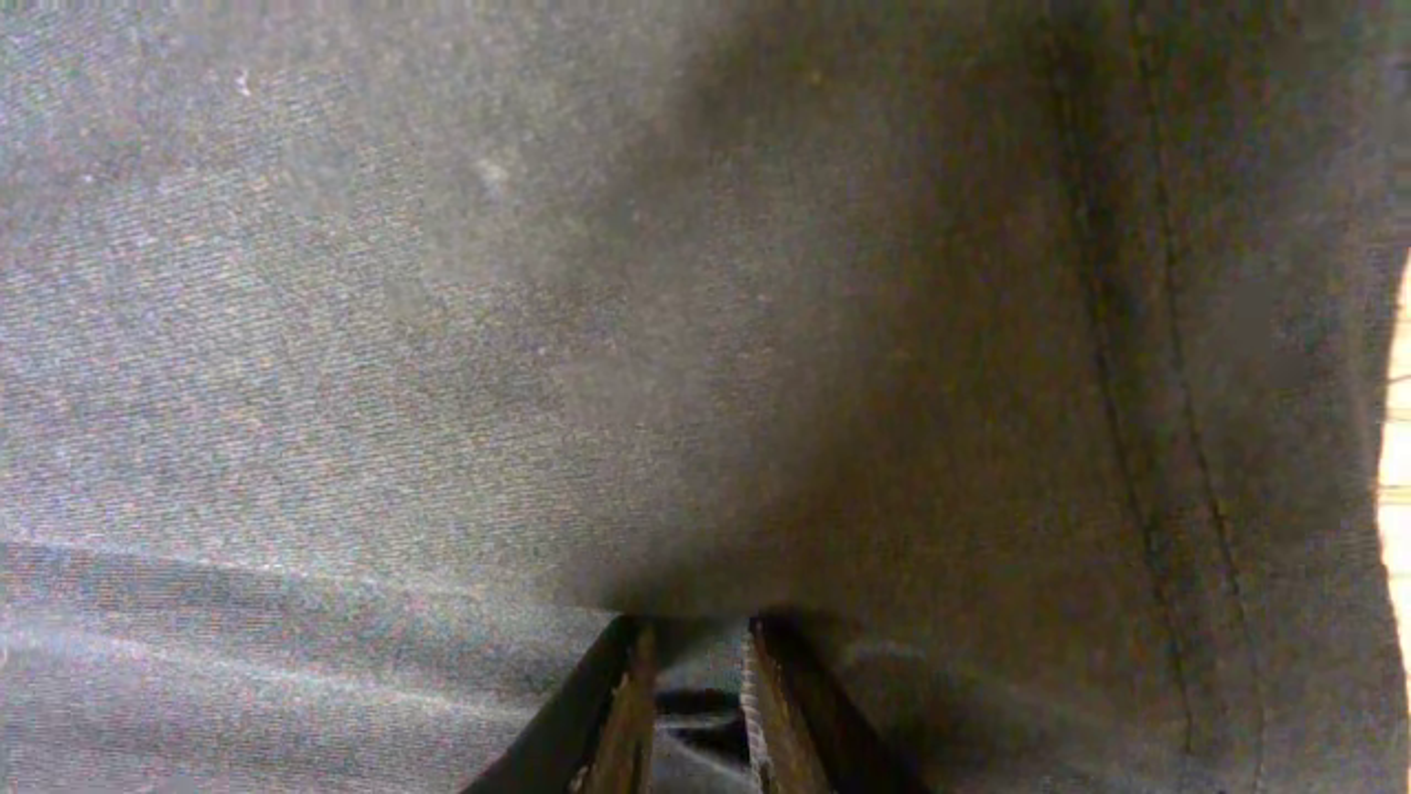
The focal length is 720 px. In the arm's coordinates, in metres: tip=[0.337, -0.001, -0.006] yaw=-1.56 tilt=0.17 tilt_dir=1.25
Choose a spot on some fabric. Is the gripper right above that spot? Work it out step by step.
Fabric: pixel (556, 316)
Where the gripper would land: (697, 656)
Offset right in the picture ~ -0.018 m
Offset up in the picture ~ 0.045 m
Picture right, in the arm's axes = (cos(yaw), sin(yaw)) = (cos(-1.56), sin(-1.56)) = (0.011, -1.000)
Picture up, in the arm's axes = (-sin(yaw), cos(yaw)) = (1.000, 0.011)
Move = offset right * picture right + offset up * picture up = -0.018 * (0.011, -1.000) + 0.045 * (1.000, 0.011) = (0.045, 0.018) m
Target = tip + move = (0.337, -0.001) + (0.045, 0.018) = (0.382, 0.017) m
Length of the move = sqrt(0.045**2 + 0.018**2) = 0.048 m
Lined up (within 0.02 m)? 0.048 >= 0.02, so no
